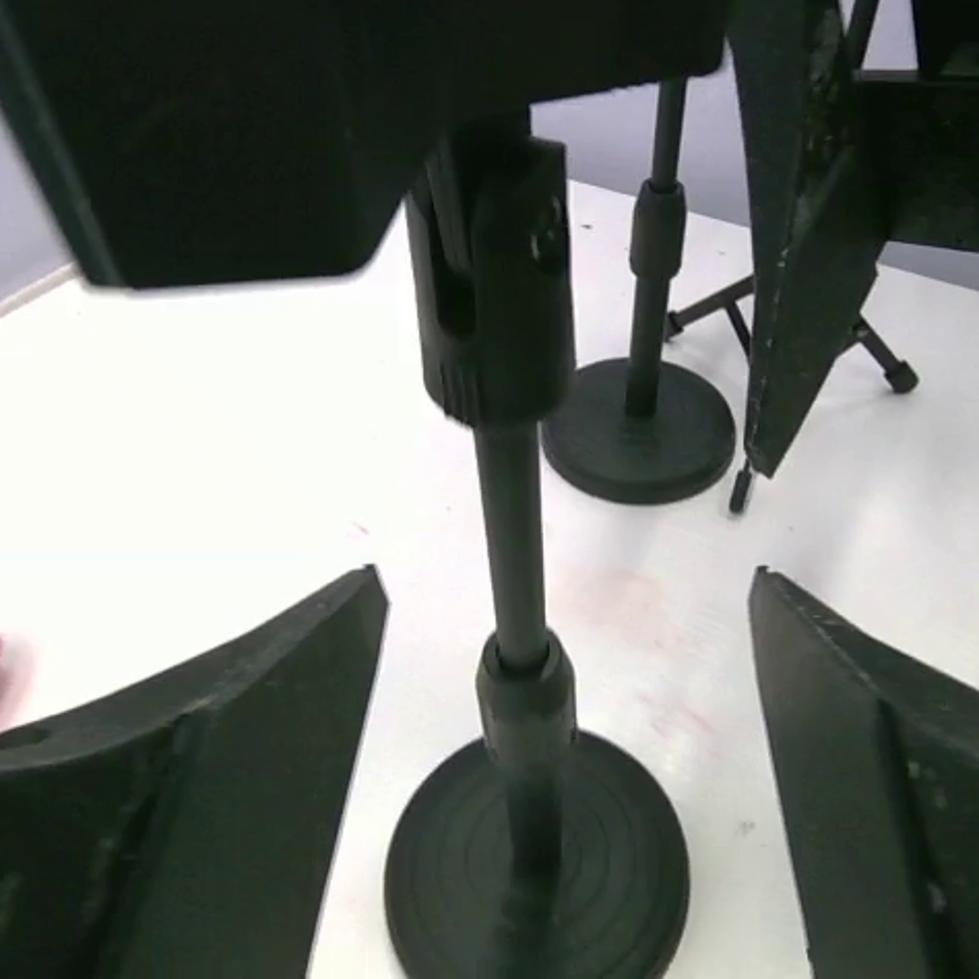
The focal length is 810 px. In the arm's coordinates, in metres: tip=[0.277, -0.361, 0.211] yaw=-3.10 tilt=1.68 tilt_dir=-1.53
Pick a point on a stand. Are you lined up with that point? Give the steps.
Stand: at (538, 856)
Going straight down, the gripper lands at: (565, 595)
Offset right in the image ≈ -0.010 m
Offset up in the image ≈ 0.017 m (as if seen from straight overhead; perspective puts the point's pixel below the landing spot)
Image right, in the arm's axes = (cos(yaw), sin(yaw)) = (cos(-3.10), sin(-3.10)) = (-0.999, -0.042)
Image up, in the arm's axes = (-sin(yaw), cos(yaw)) = (0.042, -0.999)
Move = offset right × image right + offset up × image up = -0.010 × (-0.999, -0.042) + 0.017 × (0.042, -0.999) = (0.011, -0.017) m
Target = tip + move = (0.277, -0.361) + (0.011, -0.017) = (0.288, -0.378) m
Distance to move = √(0.011² + (-0.017)²) = 0.02025 m
Lined up (within 0.02 m)? 0.02025 ≥ 0.02, so no
